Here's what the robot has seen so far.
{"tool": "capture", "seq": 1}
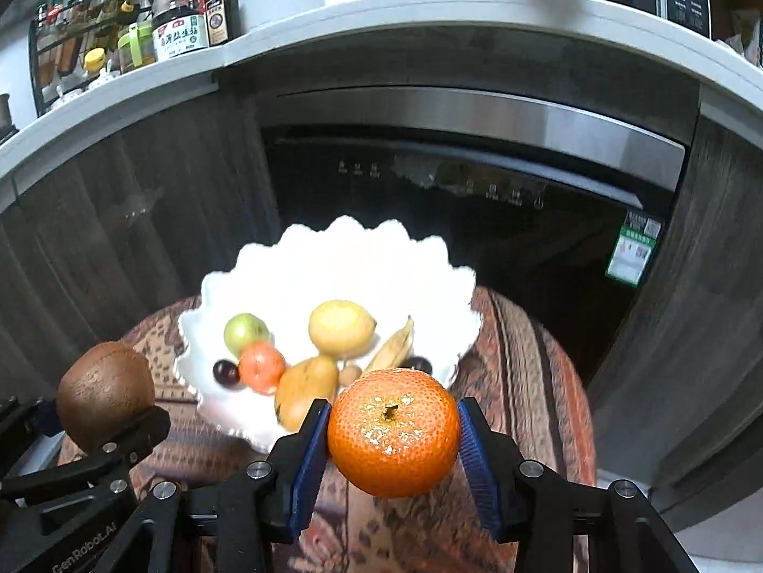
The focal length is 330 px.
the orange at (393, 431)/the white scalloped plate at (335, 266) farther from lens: the white scalloped plate
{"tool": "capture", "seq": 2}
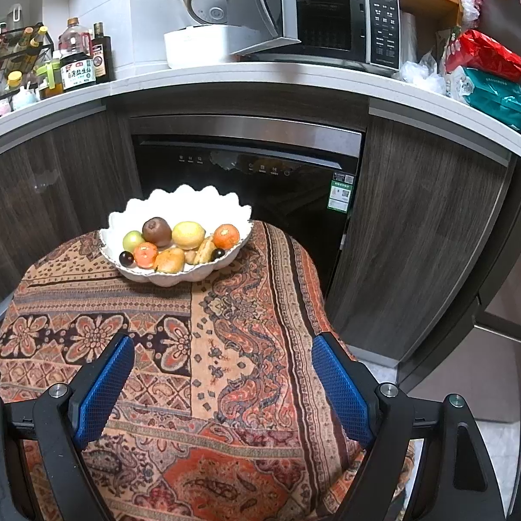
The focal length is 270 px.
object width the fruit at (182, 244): 0.06 m
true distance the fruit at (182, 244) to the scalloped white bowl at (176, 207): 0.13 m
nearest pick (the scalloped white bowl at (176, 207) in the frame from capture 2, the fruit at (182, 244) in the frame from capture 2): the fruit
